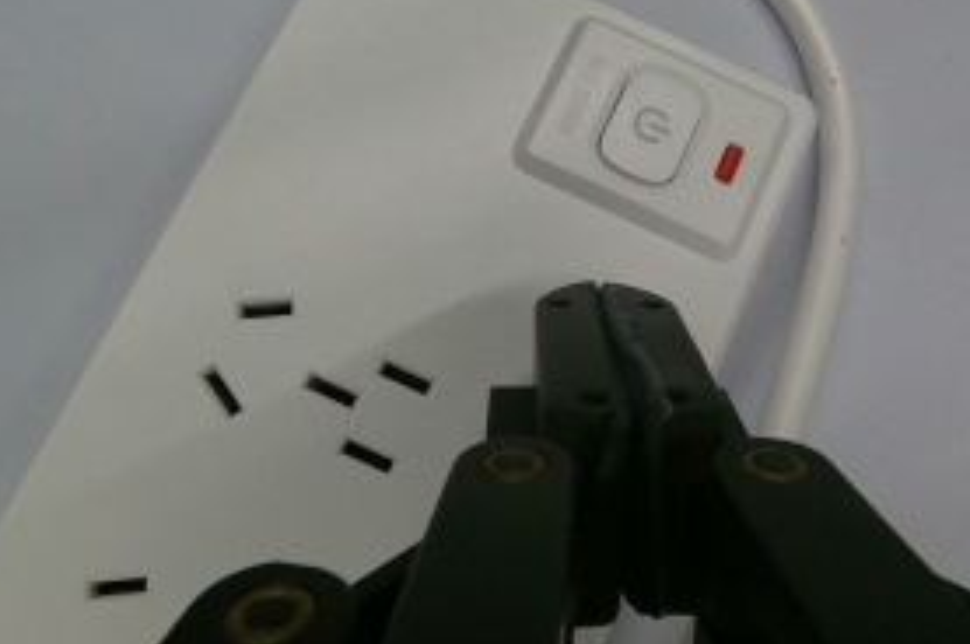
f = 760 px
Prompt: Toward the white power strip: must the red indicator shift left or right in the frame?
Response: left

Prompt: right or left: where does the white power strip have to go to get to the power button?
Response: right

